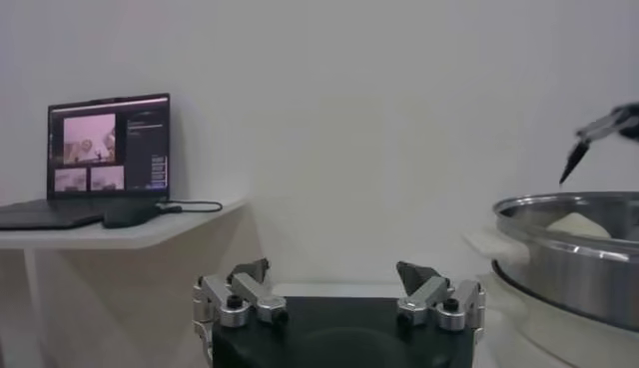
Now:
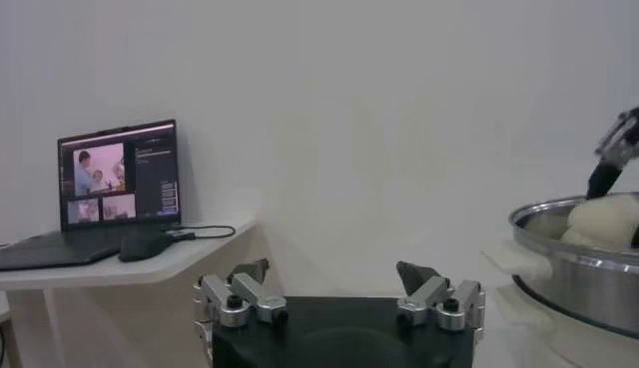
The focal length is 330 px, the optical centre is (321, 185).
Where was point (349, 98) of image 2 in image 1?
[346, 83]
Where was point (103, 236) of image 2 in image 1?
[88, 204]
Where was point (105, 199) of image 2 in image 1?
[93, 169]
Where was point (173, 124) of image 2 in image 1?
[167, 98]
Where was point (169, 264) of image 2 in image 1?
[152, 232]
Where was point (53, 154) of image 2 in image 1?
[44, 121]
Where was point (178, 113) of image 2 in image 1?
[172, 87]
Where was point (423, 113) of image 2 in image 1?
[419, 103]
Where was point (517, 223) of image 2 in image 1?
[502, 212]
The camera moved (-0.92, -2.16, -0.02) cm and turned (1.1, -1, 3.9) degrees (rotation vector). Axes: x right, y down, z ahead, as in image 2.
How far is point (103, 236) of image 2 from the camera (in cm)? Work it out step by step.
Match in image 1: (88, 204)
Lens distortion: small
With the camera's turn undone = (88, 204) rotated by (-1.1, 1, -3.9) degrees = (98, 226)
Shift in y = 226 − 236 = -10 px
Pixels from centre = 226 − 185 = 41 px
Depth = (focal length × move down − pixels from centre × move ahead) ÷ shift = (330 × (-2.16) − 41 × (-0.02)) ÷ (-10) = (-712.8 − (-0.82)) ÷ (-10) = -711.98 ÷ (-10) = 71.2 cm
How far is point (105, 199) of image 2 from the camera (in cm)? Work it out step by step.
Match in image 1: (93, 169)
Lens distortion: small
With the camera's turn undone = (93, 169) rotated by (-1.1, 1, -3.9) degrees = (101, 191)
Shift in y = 191 − 199 = -8 px, too small to triangulate
Depth ≈ 84.6 cm
